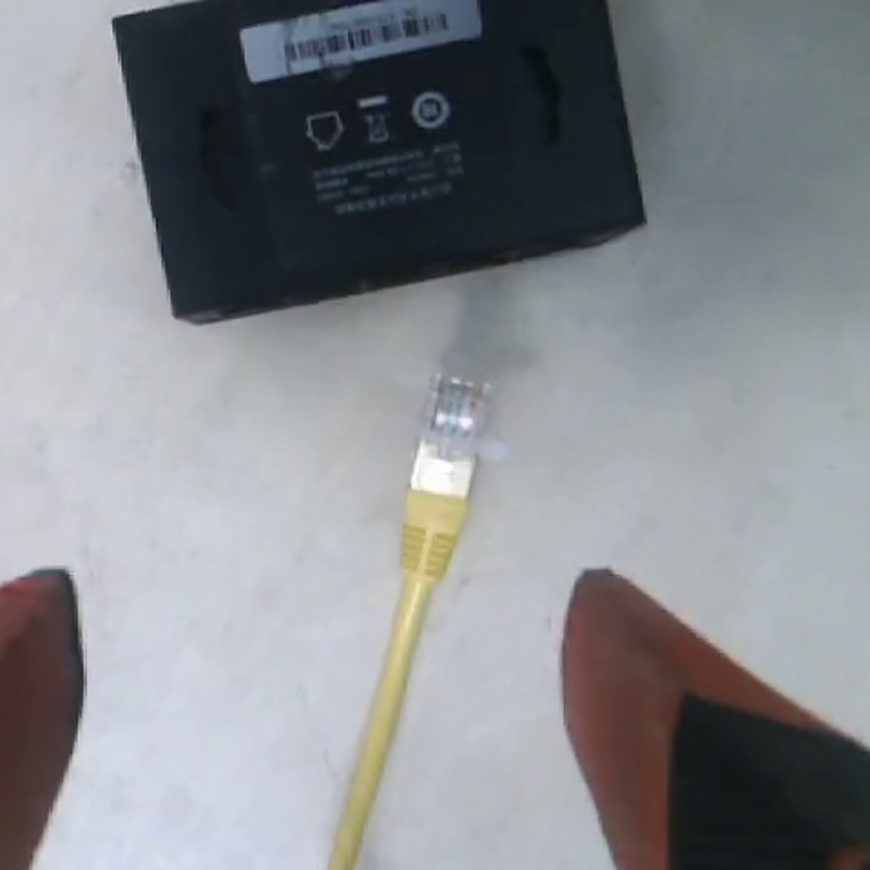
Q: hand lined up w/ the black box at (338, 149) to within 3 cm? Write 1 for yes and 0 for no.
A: 0
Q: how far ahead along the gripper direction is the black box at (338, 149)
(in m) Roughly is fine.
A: 0.05
